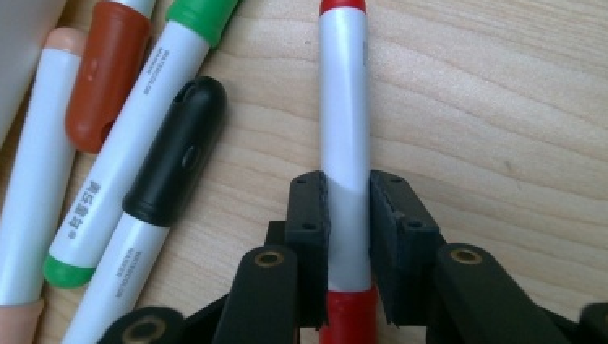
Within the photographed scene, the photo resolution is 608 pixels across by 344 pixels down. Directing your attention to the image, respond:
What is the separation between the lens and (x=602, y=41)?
108mm

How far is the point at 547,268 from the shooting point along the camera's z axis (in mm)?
103

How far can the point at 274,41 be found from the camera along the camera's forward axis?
12.1 cm

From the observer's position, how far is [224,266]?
4.53 inches

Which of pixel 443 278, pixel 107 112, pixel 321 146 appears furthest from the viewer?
pixel 107 112

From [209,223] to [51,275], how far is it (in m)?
0.048

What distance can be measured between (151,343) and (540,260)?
107 mm

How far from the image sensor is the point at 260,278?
0.061m

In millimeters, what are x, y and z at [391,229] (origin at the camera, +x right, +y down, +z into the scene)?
(18, 12, 71)

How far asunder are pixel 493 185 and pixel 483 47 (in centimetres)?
4.5

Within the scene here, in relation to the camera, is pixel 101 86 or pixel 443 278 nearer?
pixel 443 278

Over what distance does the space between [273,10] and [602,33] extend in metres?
0.106

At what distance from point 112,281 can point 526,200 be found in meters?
0.126

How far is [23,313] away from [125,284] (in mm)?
36

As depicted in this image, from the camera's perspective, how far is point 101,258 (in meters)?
0.106

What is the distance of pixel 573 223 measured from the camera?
103 millimetres

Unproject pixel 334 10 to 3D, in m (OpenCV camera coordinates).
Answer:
(0.008, -0.041, 0.090)

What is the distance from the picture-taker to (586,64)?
0.353 ft

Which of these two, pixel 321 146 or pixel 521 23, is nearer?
pixel 321 146

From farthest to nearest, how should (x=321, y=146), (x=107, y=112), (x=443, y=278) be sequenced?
(x=107, y=112) > (x=321, y=146) > (x=443, y=278)

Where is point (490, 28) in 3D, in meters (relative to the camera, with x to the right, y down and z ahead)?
(0.061, -0.047, 0.112)

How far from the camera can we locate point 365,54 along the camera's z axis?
0.091m

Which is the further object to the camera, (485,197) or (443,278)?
(485,197)
